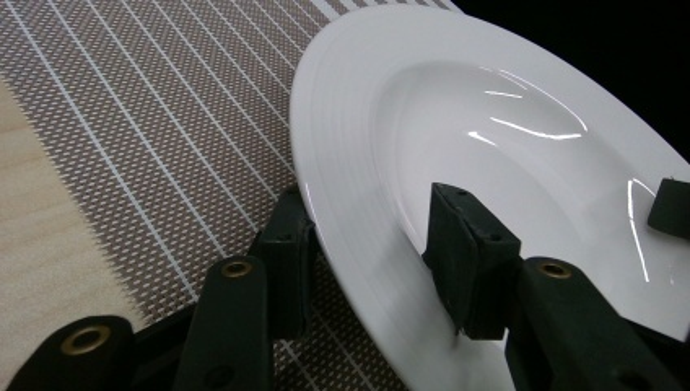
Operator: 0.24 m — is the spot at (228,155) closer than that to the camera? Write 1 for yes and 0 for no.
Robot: 1
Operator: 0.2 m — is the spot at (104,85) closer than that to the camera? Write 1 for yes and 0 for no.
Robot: 1
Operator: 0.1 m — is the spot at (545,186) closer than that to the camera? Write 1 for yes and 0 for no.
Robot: 0
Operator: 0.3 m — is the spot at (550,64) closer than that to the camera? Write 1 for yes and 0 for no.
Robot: 1
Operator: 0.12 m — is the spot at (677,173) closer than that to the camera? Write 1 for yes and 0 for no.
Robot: 0
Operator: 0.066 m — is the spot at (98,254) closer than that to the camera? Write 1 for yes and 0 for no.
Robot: 0
